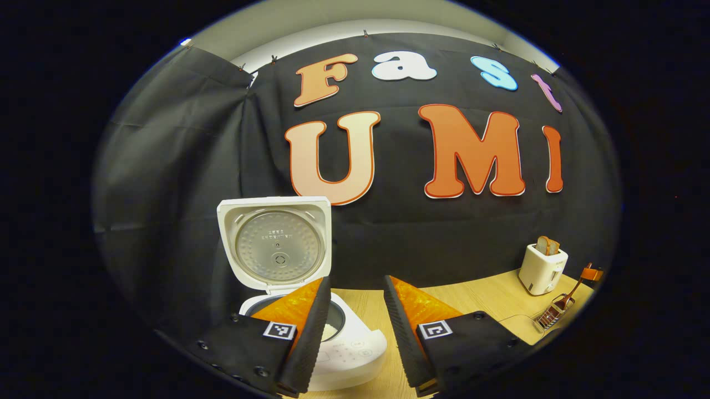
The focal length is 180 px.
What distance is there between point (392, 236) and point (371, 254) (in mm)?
95

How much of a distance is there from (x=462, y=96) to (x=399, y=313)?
0.640 metres

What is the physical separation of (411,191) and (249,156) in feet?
2.205

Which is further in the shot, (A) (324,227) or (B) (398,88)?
(B) (398,88)

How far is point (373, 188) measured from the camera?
485mm

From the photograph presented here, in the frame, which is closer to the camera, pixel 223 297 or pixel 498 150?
pixel 498 150

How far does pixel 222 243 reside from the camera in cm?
52.3

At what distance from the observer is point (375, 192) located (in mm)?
486

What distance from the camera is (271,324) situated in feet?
0.208

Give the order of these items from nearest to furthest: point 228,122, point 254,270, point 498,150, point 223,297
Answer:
point 254,270 < point 498,150 < point 223,297 < point 228,122

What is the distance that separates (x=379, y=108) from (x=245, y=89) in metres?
0.868

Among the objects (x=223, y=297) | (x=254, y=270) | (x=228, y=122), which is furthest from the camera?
(x=228, y=122)

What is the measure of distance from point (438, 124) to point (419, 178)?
0.599 ft

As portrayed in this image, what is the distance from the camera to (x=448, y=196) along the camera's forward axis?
43.3 cm

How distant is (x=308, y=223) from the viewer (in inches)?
14.03

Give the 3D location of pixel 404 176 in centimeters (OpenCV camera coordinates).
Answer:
(13.6, -7.9, 46.0)

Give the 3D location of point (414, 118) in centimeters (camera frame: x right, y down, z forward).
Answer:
(17.0, -26.9, 43.2)

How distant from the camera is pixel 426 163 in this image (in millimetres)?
438

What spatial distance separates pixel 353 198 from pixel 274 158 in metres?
0.401

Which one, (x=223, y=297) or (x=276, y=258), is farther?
(x=223, y=297)

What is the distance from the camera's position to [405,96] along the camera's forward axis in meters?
0.438

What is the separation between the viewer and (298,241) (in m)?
0.359

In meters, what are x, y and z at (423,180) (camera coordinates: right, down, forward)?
(0.186, -0.065, 0.448)
